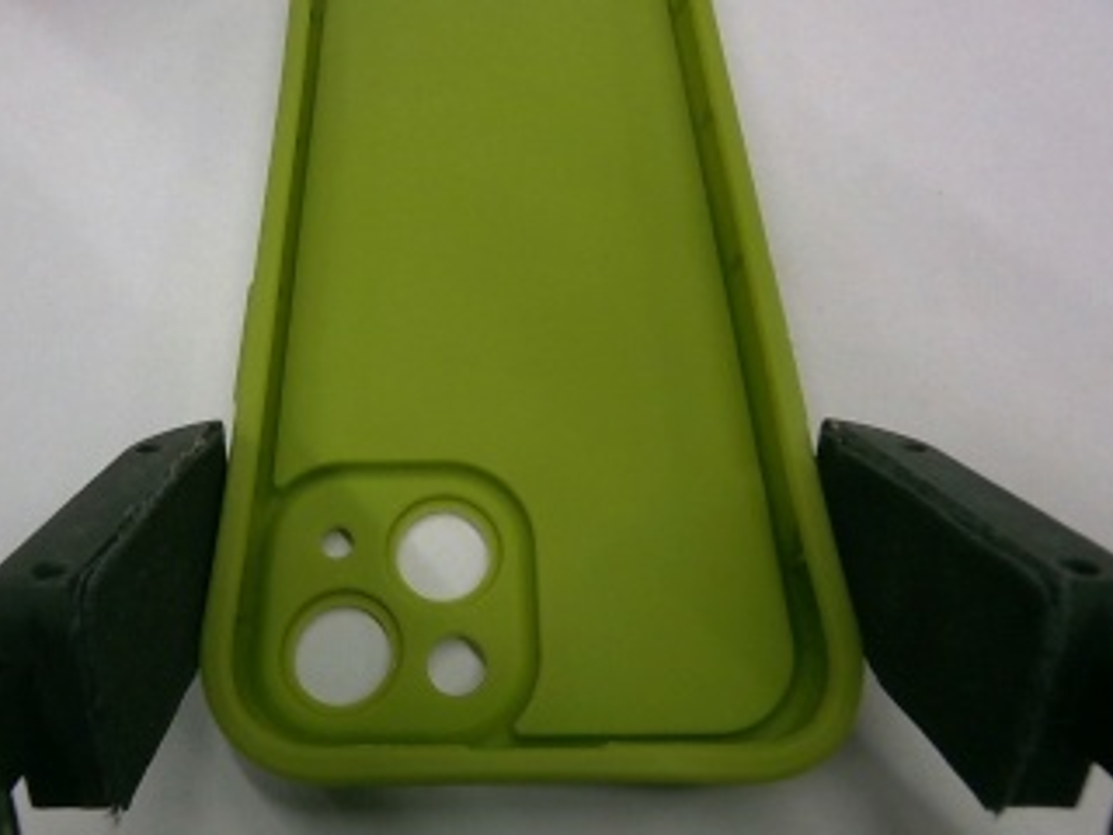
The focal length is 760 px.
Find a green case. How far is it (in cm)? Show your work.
Pixel: (519, 377)
Edges: (238, 391), (798, 391)
Size in pixels = 798 - 238 = 560 px
Actual size ≈ 6.9 cm
Distance from the camera = focal length · actual size / size in pixels = 760 · 6.9 / 560 = 9.4 cm
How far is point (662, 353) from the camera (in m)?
0.101
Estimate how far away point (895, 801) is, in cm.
8.3
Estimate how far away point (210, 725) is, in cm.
8.4
